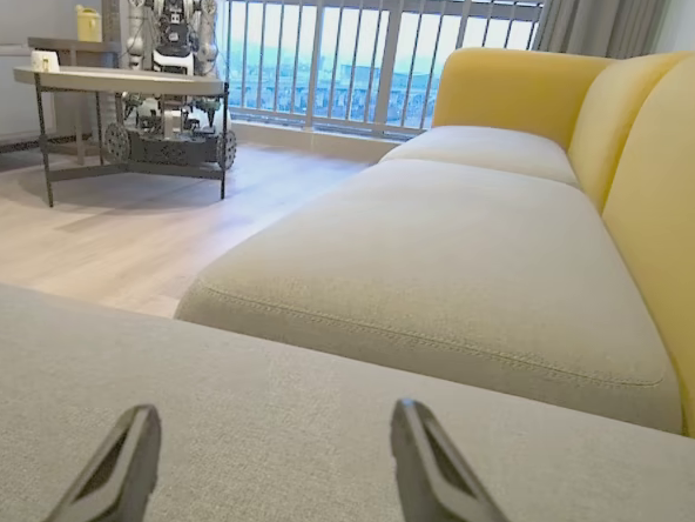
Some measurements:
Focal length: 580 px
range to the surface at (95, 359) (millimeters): 386
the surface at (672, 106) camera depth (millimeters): 1186
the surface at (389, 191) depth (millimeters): 1150
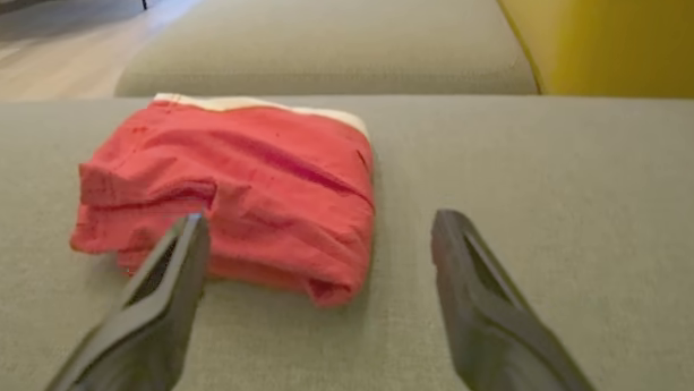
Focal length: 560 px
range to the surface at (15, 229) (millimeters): 328
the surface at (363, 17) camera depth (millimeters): 790
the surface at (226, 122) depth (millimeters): 325
